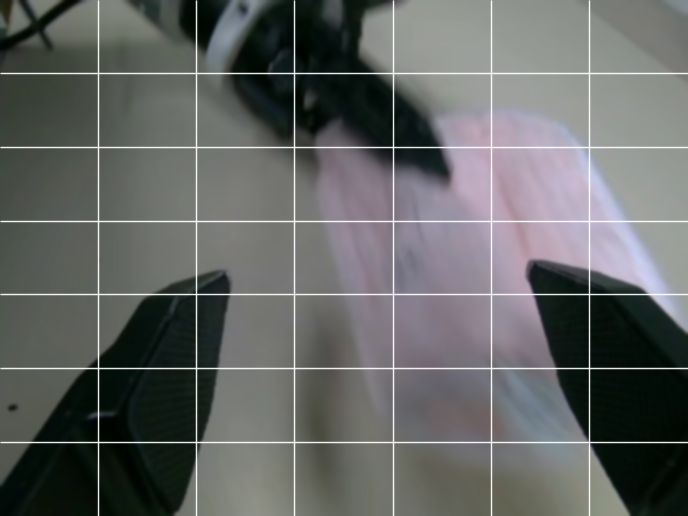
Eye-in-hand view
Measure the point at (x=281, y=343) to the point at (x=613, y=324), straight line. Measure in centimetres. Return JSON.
{"estimate_cm": 11.8}
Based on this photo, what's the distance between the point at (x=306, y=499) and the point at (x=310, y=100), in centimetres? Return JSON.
{"estimate_cm": 16.9}
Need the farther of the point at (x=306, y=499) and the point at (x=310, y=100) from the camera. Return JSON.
{"estimate": "point at (x=310, y=100)"}
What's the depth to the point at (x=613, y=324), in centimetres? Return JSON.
{"estimate_cm": 7.1}
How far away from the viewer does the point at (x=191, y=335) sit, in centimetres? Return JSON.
{"estimate_cm": 7.7}
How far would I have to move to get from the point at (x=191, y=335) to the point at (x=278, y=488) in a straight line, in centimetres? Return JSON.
{"estimate_cm": 8.4}
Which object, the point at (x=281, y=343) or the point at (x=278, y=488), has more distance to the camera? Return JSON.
{"estimate": "point at (x=281, y=343)"}
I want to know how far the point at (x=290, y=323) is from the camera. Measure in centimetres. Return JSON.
{"estimate_cm": 17.0}
